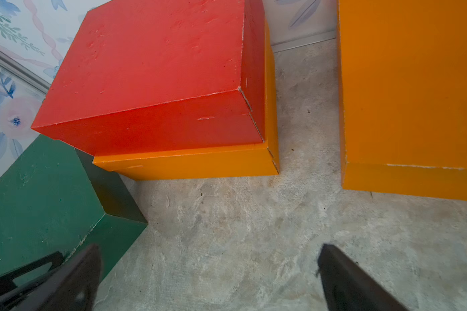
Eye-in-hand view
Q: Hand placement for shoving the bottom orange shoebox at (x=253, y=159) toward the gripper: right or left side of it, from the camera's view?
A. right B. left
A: A. right
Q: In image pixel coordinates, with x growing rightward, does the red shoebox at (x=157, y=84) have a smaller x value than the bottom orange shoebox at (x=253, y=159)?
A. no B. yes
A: B. yes
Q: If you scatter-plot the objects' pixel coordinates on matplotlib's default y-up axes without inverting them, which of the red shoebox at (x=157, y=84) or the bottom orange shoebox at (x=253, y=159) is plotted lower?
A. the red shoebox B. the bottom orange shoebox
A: A. the red shoebox
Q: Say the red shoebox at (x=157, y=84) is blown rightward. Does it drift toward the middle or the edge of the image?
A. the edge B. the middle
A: B. the middle
